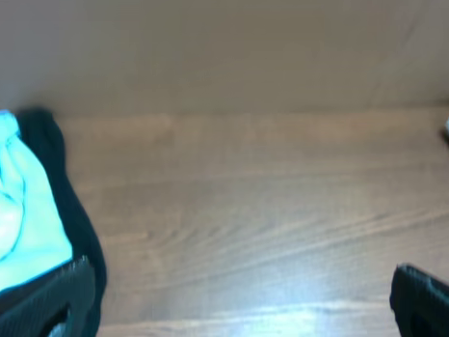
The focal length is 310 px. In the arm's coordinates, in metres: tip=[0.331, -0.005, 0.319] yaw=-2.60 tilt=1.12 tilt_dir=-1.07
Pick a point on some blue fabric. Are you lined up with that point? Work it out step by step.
Blue fabric: at (3, 243)
Going straight down, the gripper lands: below the picture
Error right in the picture ≈ -0.279 m
Error up in the picture ≈ 0.126 m
Picture right, in the arm's axes = (cos(yaw), sin(yaw)) = (cos(-2.60), sin(-2.60)) = (-0.857, -0.516)
Picture up, in the arm's axes = (-sin(yaw), cos(yaw)) = (0.516, -0.857)
Move = error right × picture right + error up × picture up = -0.279 × (-0.857, -0.516) + 0.126 × (0.516, -0.857) = (0.304, 0.036) m
Goal = tip + move = (0.331, -0.005) + (0.304, 0.036) = (0.635, 0.031) m
Length of the move = √(0.304² + 0.036²) = 0.306 m
Lined up (within 0.02 m)? 0.306 ≥ 0.02, so no
